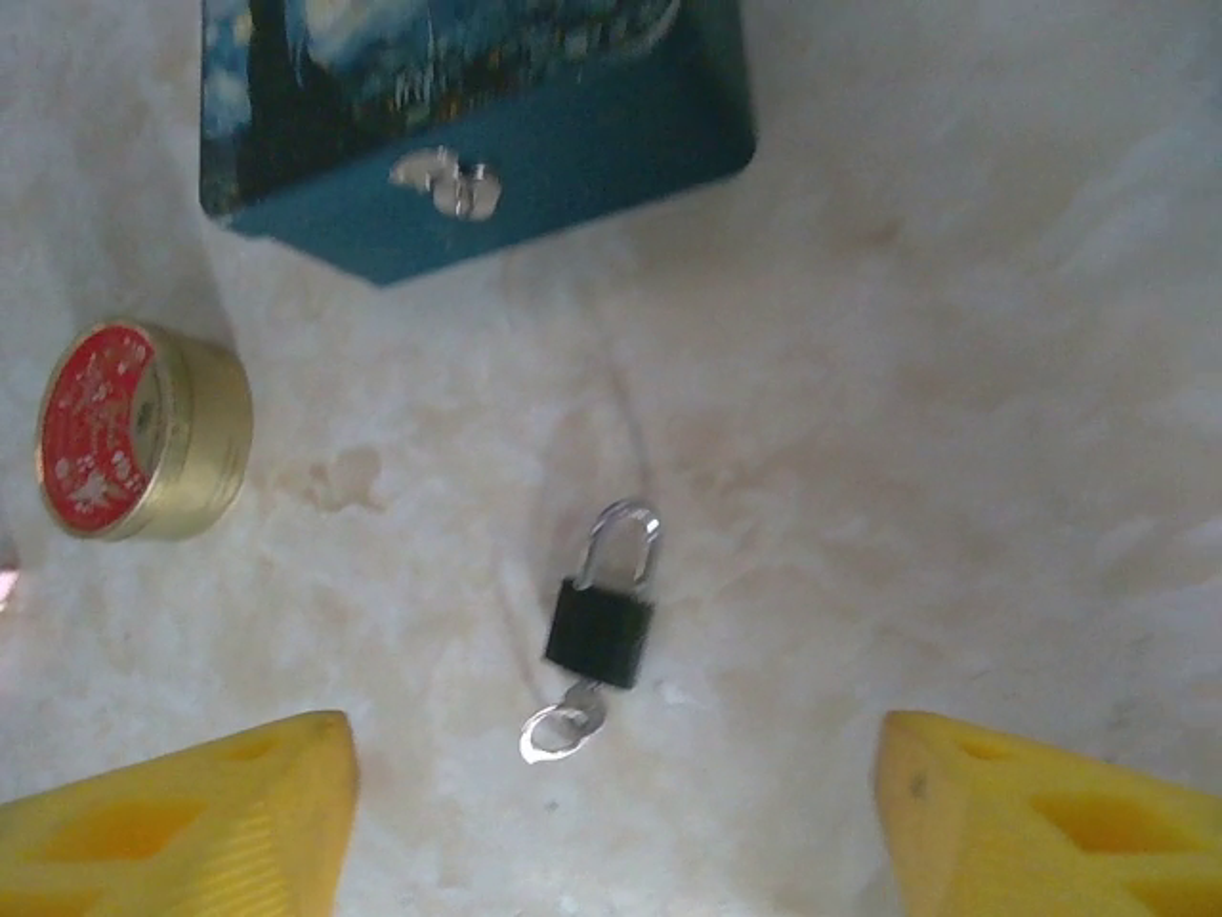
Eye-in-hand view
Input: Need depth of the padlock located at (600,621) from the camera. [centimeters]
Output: It's roughly 23.6 cm from the lens.
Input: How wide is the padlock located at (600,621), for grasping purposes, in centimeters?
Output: That'd be about 2.8 cm.
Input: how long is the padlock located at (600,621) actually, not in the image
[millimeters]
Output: Approximately 58 mm.
